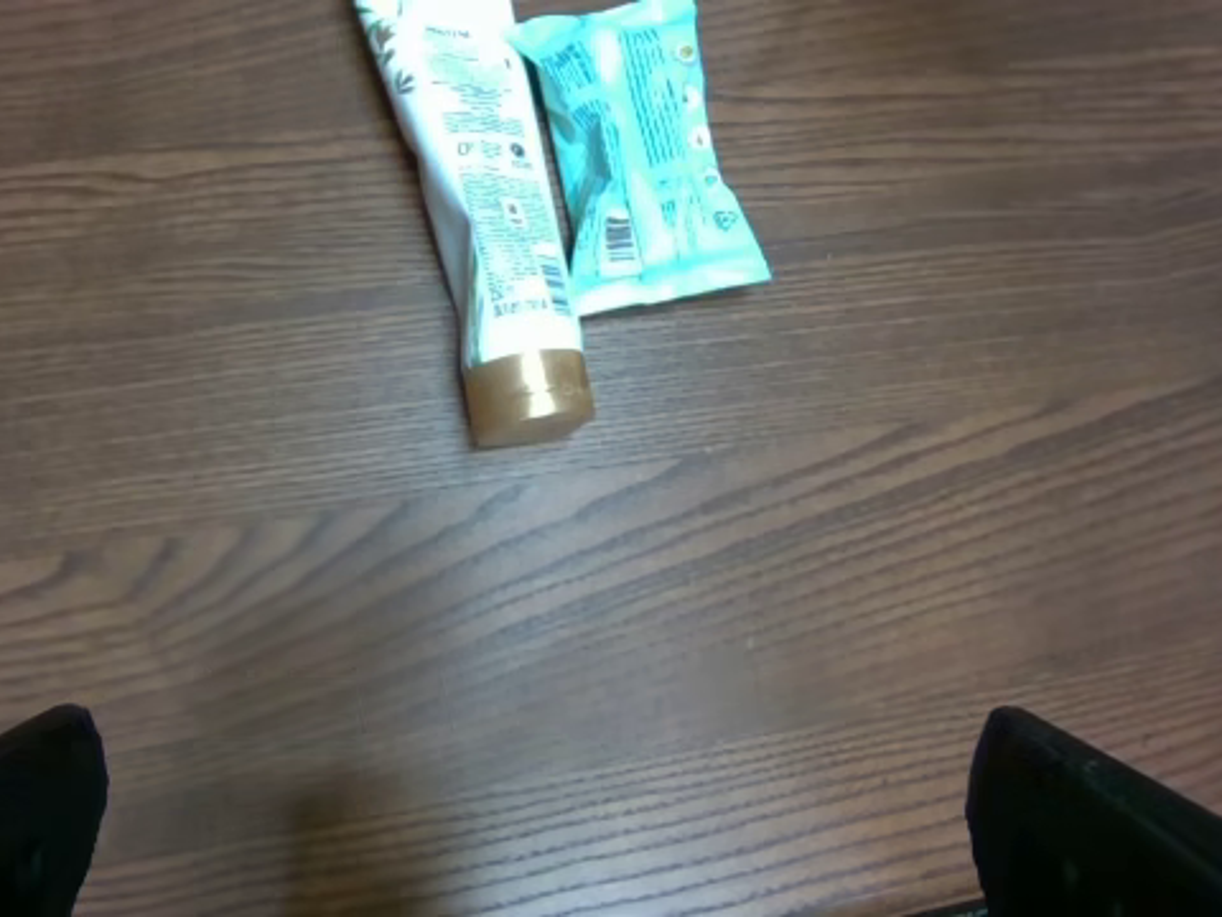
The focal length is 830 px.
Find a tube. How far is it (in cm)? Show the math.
Location: (449, 62)
Endpoints: (433, 226), (551, 194)
Size in the image = √((551 − 433)² + (226 − 194)²) = 122 px
True size ≈ 4.9 cm
Distance from the camera = focal length × true size / size in the image = 830 × 4.9 / 122 = 33.3 cm
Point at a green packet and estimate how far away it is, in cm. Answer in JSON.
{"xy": [668, 245], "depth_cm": 34.1}
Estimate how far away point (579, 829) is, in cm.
33.6
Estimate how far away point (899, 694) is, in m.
0.356
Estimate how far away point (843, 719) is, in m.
0.352
